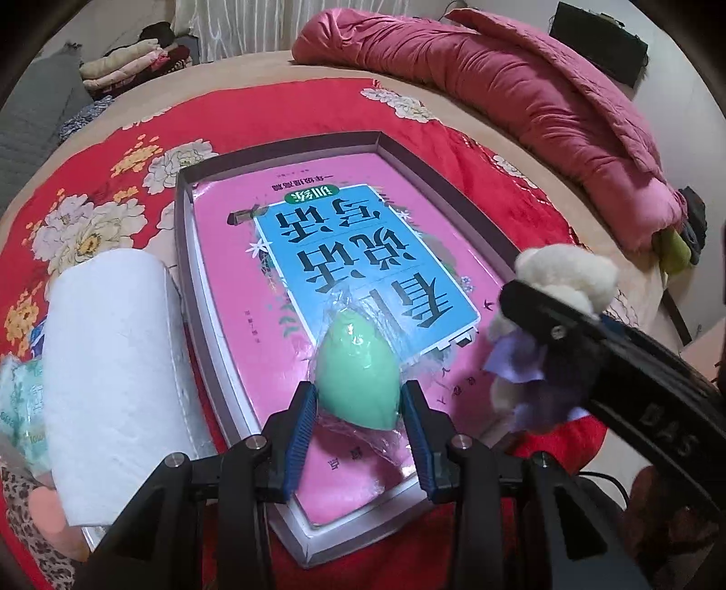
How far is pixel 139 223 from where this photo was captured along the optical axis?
0.662 feet

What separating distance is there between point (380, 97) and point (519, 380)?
1.892ft

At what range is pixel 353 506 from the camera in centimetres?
11.4

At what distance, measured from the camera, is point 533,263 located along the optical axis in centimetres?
12.6

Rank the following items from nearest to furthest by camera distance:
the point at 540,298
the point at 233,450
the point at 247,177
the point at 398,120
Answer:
the point at 233,450 < the point at 540,298 < the point at 247,177 < the point at 398,120

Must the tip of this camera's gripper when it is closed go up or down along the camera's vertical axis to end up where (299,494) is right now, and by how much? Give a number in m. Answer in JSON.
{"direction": "down", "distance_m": 0.053}

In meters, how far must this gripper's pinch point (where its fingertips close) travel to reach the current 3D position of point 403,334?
0.055

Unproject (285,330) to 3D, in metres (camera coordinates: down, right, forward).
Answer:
(0.008, -0.044, 0.162)

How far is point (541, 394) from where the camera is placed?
0.093m

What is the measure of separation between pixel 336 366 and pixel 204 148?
36.0cm

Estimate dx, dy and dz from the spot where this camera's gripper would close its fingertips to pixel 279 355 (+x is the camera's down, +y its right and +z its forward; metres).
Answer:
(-0.013, -0.046, 0.023)

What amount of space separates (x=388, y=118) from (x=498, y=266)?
332 millimetres

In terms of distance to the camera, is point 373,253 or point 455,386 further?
point 373,253

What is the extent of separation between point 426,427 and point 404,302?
0.366ft

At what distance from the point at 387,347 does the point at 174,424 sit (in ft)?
0.308

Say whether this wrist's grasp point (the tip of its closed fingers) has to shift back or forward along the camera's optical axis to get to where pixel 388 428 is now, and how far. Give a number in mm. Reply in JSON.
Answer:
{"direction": "back", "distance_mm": 24}

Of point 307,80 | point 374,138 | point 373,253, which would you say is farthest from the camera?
point 307,80

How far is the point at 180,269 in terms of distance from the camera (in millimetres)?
143

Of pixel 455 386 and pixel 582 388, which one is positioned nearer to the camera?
pixel 582 388

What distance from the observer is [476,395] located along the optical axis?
157mm

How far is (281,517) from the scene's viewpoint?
0.094m

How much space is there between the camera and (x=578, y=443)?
0.135 meters

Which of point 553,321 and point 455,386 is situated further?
point 455,386

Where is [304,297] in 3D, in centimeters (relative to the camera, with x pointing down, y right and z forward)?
(-1.2, -3.6, 17.5)

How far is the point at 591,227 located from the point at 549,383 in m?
0.411

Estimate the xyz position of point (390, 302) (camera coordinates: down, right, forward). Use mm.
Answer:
(-9, 20, 182)

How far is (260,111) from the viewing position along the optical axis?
0.344m
